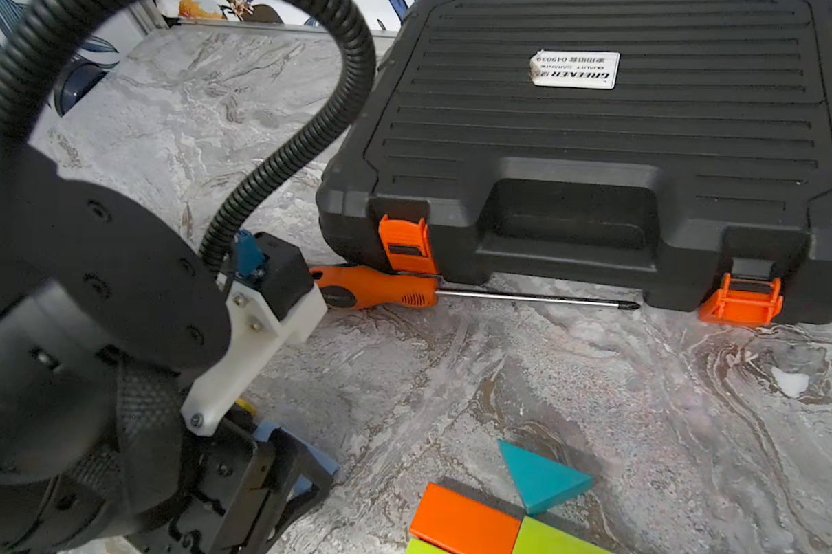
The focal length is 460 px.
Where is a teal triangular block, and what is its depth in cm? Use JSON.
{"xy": [540, 477], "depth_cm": 26.1}
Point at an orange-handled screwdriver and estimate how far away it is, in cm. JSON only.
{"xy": [375, 286], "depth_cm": 34.8}
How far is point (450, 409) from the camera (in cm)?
31.9
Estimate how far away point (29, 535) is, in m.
0.157
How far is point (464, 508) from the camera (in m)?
0.273
